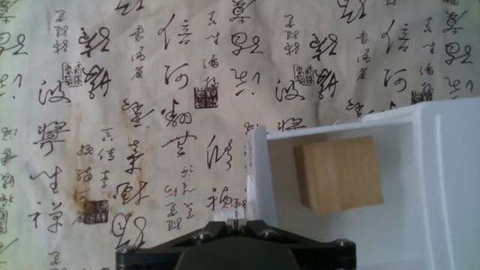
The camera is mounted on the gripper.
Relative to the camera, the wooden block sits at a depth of 297 millimeters.
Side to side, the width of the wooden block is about 76 millimeters.
